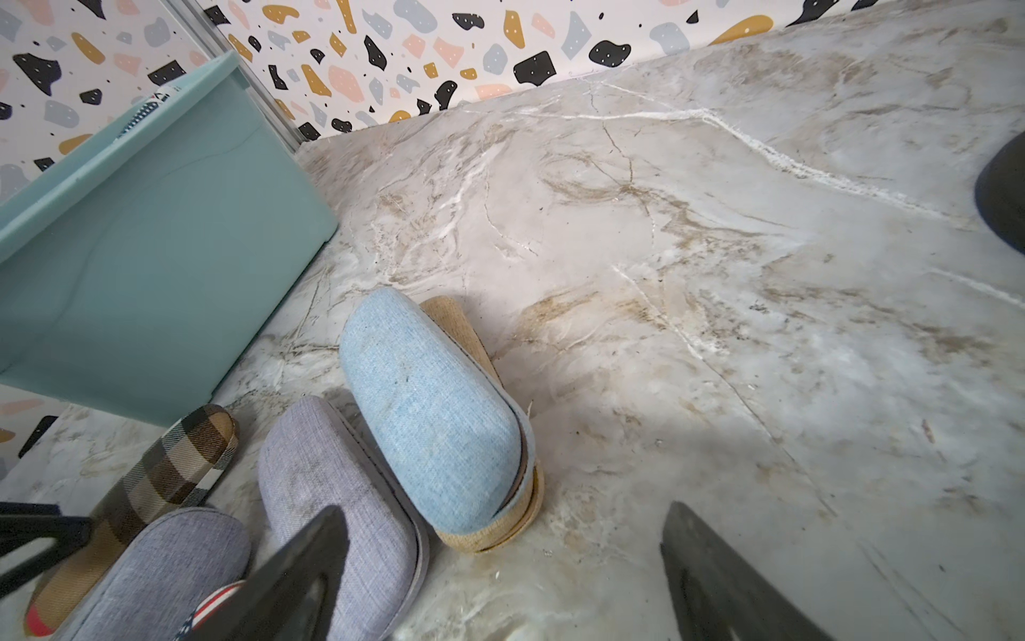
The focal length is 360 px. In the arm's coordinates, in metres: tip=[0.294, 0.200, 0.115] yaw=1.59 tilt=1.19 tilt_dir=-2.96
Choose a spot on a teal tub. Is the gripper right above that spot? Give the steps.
Teal tub: pixel (162, 236)
Going straight down, the gripper lands at: (584, 574)
Error right in the image: about -0.294 m
Error up in the image: about 0.210 m
Image right, in the arm's axes = (cos(yaw), sin(yaw)) = (cos(1.59), sin(1.59)) = (-0.019, 1.000)
Image up, in the arm's axes = (-sin(yaw), cos(yaw)) = (-1.000, -0.019)
Move = error right * image right + error up * image up = -0.294 * (-0.019, 1.000) + 0.210 * (-1.000, -0.019) = (-0.204, -0.298) m
Goal = tip + move = (0.294, 0.200) + (-0.204, -0.298) = (0.090, -0.098) m
Length of the move = sqrt((-0.204)^2 + (-0.298)^2) = 0.361 m
Lined up (within 0.02 m)? 0.361 >= 0.02, so no
